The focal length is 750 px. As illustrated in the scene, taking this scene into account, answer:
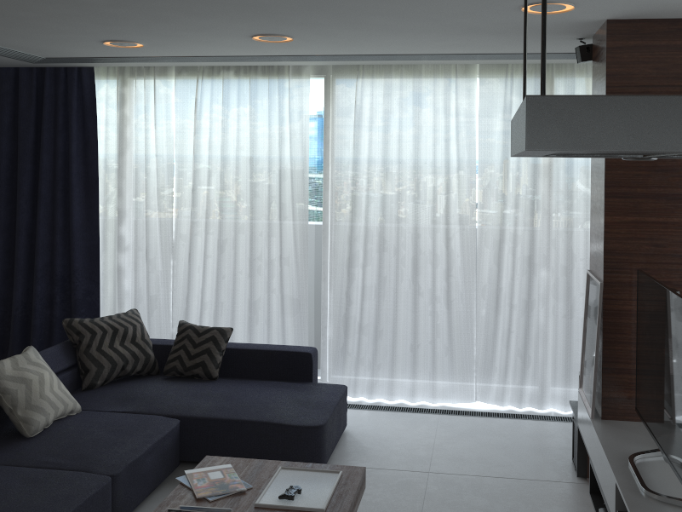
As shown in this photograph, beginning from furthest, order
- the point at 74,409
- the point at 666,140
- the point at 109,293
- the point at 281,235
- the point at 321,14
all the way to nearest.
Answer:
the point at 109,293
the point at 281,235
the point at 74,409
the point at 321,14
the point at 666,140

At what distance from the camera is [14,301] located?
6.28 metres

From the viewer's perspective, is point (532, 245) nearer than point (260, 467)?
No

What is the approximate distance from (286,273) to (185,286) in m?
0.86

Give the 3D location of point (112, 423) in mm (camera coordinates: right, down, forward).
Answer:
(-1278, 930, 4421)

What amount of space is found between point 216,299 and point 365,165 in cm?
158

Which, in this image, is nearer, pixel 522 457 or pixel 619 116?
pixel 619 116

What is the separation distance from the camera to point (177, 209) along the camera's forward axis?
605 centimetres

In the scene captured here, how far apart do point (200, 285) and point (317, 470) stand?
275 cm

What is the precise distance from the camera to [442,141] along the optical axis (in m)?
5.58

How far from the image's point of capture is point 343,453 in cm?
485

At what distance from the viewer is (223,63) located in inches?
221

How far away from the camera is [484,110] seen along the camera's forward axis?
216 inches

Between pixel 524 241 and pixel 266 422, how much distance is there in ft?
7.64

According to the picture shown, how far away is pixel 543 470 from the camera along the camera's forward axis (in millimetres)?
4578

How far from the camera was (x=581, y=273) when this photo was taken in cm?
551

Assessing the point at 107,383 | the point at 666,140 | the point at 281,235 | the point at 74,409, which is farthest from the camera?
the point at 281,235

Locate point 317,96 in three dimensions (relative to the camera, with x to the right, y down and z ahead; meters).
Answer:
(-0.19, -1.25, 5.86)

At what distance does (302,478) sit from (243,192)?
2873 millimetres

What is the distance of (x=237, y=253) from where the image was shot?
6.00 m

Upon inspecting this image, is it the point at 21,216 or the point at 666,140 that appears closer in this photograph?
the point at 666,140

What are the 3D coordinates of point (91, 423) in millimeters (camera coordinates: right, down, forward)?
(-1393, 927, 4412)

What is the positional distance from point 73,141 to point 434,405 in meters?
3.51
